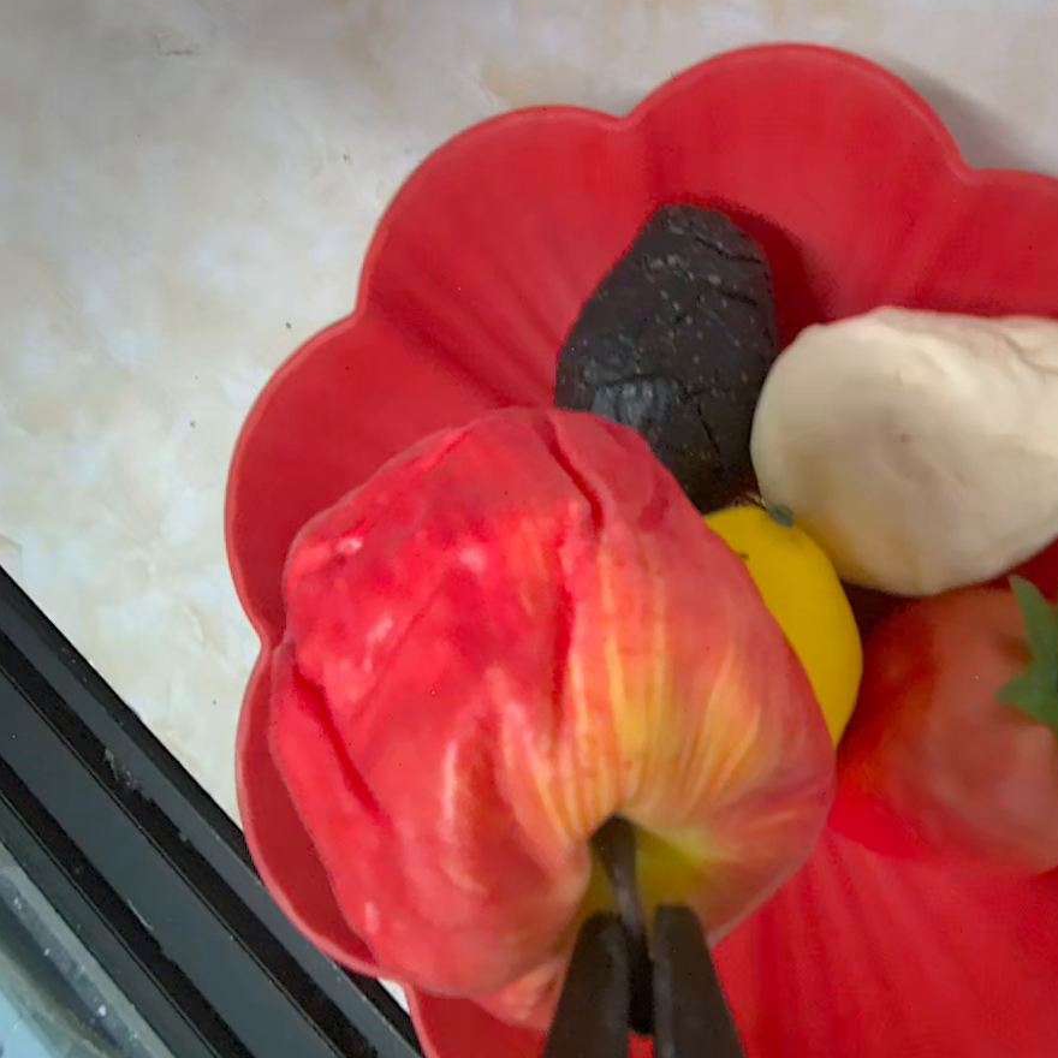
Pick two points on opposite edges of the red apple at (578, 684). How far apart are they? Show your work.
Physical size ≈ 5.4 cm
Endpoints: (304, 818), (759, 596)
Size in the image = √((759 - 304)² + (818 - 596)²) = 506 px
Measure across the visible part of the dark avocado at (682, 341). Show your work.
Physical size ≈ 4.8 cm
Endpoints: (602, 282), (758, 396)
Size in the image = √((758 - 602)² + (396 - 282)²) = 193 px
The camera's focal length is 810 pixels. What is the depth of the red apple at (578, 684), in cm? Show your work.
Distance = focal length · physical size / size in the image = 810 · 5.4 / 506 = 8.6 cm
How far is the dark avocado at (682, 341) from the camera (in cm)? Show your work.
Distance = focal length · physical size / size in the image = 810 · 4.8 / 193 = 20.1 cm
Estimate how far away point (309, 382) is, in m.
0.226
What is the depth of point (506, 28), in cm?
28.1
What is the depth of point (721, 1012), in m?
0.076
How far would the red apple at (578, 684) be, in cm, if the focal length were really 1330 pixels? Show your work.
Distance = focal length · physical size / size in the image = 1330 · 5.4 / 506 = 14.2 cm
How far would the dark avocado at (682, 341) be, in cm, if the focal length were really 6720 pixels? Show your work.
Distance = focal length · physical size / size in the image = 6720 · 4.8 / 193 = 167.1 cm
